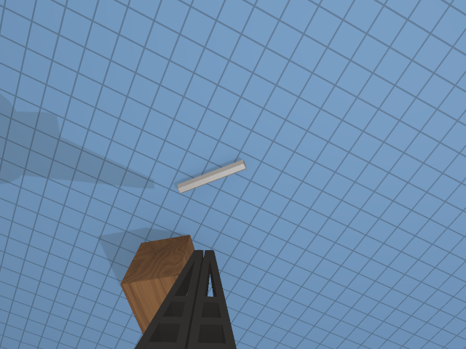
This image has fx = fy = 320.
Is point 267,157 to your left, gripper-wise? Answer yes or no.
No
Is the block to your left, gripper-wise? Answer yes or no.
Yes
Is point 103,253 to your left, gripper-wise? Answer yes or no.
Yes
Is point 1,337 to your left, gripper-wise? Answer yes or no.
Yes
In the wrist camera, up or down from the end effector centerline, how far is point 1,337 (centimeters)? Tell me briefly.
Just 10.1 centimetres down.
Shift the hand to face the driver bit: how much over and up or down (centimeters)? Tell me briefly.
The offset is 0.0 centimetres right and 1.4 centimetres up.
What's the depth to point 103,253 (centimeters)? Tell me briefly.
It's 17.3 centimetres away.
Please report the up or down distance, in the wrist camera image, between the gripper's pointing line and the block. Report lengths in centimeters. Tell me briefly.
2.4 centimetres down in the tool frame.
